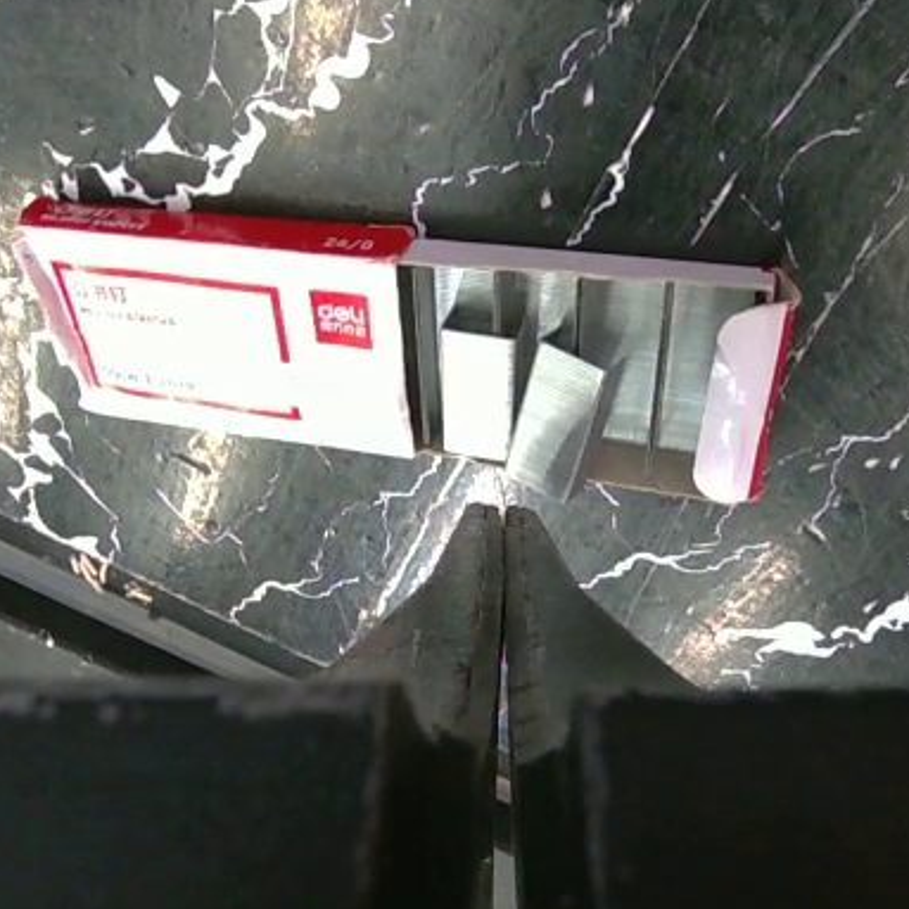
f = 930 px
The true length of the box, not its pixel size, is 125 mm.
